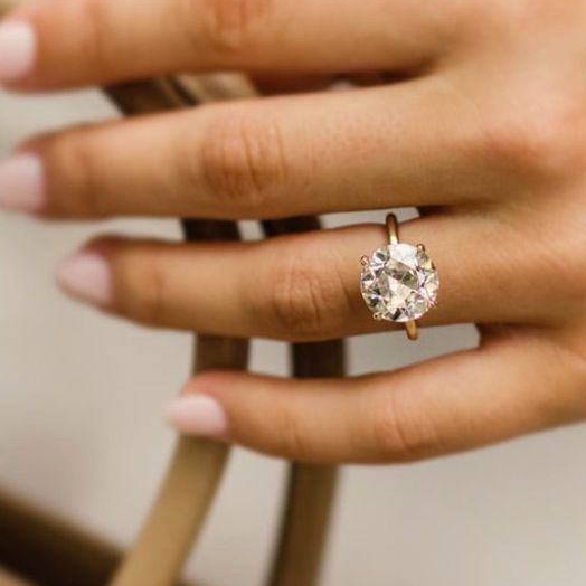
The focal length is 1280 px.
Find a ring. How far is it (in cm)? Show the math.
Pixel: (399, 281)
Endpoints: (387, 215), (410, 338)
Apparent span = √((410 − 387)² + (338 − 215)²) = 125 px
True span ≈ 1.9 cm
Depth = focal length × true span / apparent span = 1280 × 1.9 / 125 = 19.5 cm
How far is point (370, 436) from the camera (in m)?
0.207
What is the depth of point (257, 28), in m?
0.196
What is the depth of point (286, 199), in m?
0.199
